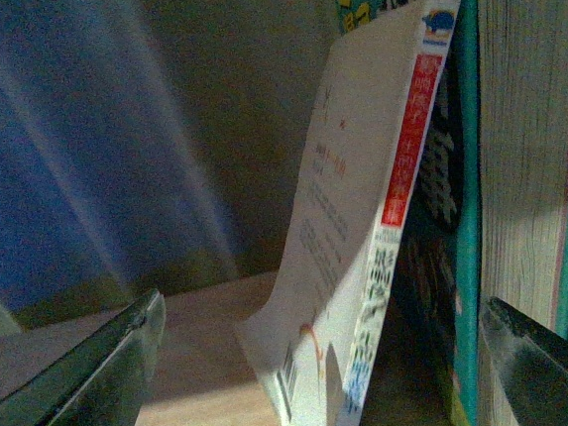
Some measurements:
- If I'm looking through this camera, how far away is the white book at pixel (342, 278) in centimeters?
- 14.7 cm
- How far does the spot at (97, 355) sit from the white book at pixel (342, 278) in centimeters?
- 9.3 cm
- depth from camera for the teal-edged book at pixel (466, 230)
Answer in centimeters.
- 13.2 cm
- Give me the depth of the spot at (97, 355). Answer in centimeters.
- 7.3 cm
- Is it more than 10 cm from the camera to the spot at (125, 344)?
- no
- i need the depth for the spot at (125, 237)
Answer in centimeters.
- 47.6 cm
